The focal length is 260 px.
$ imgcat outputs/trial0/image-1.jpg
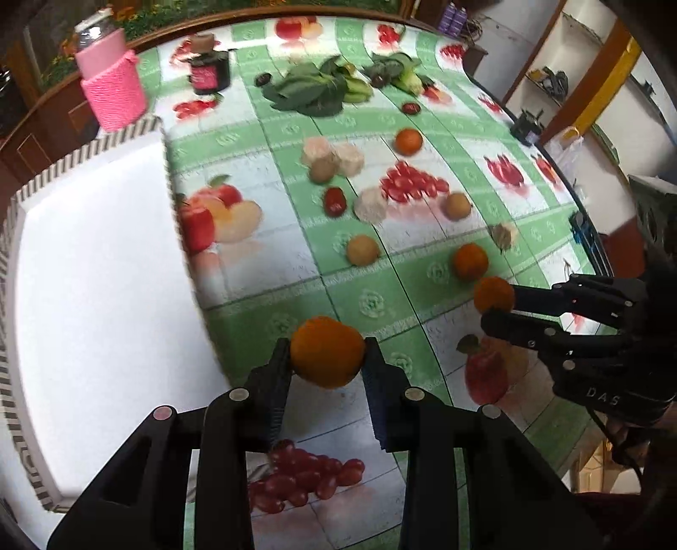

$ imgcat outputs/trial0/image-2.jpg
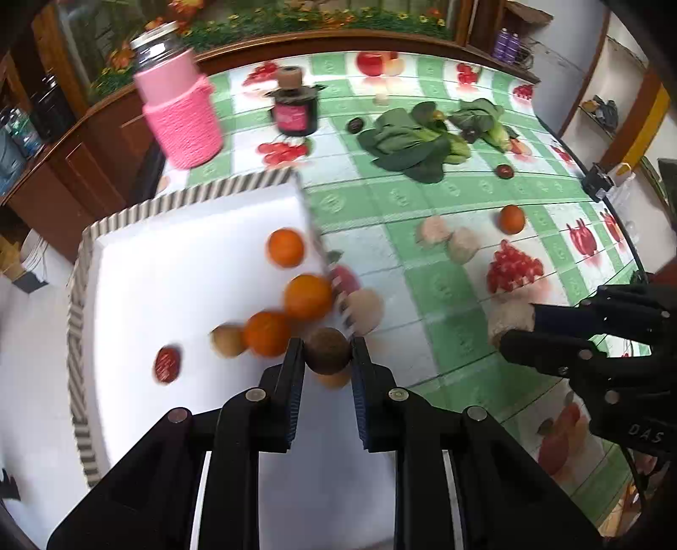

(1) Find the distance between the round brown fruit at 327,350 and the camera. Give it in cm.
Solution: approx. 10.8cm
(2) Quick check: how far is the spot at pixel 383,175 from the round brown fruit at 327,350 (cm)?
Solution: approx. 21.6cm
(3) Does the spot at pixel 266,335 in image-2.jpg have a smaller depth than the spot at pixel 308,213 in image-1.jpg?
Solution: yes
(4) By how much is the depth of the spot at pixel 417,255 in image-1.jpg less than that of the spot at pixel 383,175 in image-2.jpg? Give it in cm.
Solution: 5.0cm
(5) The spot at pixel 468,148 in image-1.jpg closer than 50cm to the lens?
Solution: yes
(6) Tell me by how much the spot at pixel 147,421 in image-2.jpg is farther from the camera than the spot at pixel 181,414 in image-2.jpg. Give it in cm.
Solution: approx. 7.7cm
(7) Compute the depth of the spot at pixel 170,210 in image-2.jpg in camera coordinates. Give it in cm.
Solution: approx. 20.4cm
